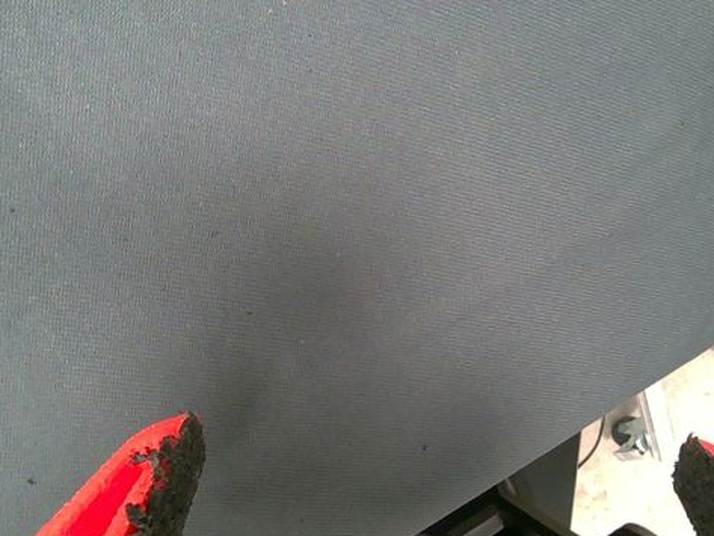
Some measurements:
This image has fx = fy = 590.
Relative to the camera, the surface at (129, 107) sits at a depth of 15.2 centimetres.
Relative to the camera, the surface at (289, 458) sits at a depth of 17.5 centimetres.
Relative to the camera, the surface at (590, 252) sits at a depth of 19.7 centimetres.
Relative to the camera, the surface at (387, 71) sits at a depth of 16.9 centimetres.
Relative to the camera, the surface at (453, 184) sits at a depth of 18.0 centimetres.
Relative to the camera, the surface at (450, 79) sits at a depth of 17.5 centimetres.
